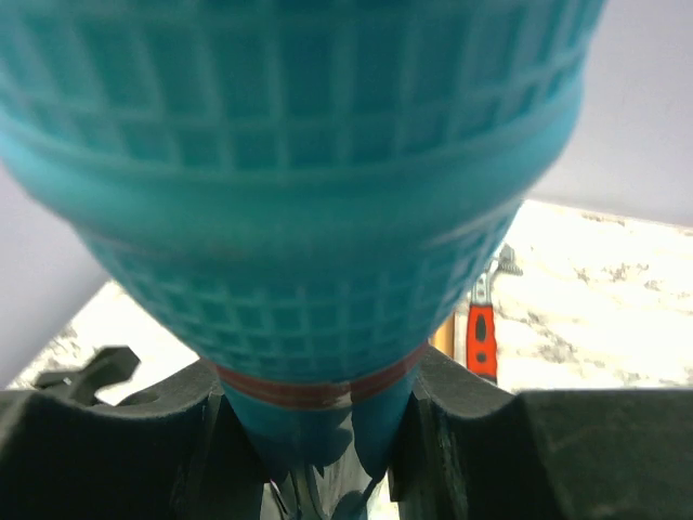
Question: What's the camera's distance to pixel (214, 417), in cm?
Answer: I'd estimate 6.8 cm.

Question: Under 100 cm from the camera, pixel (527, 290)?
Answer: Yes.

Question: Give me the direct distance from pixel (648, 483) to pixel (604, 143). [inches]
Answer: Just about 24.8 in.

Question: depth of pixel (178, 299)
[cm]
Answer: Roughly 5.4 cm from the viewpoint.

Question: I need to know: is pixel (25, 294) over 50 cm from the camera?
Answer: Yes.

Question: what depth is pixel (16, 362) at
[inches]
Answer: That's 27.1 in.

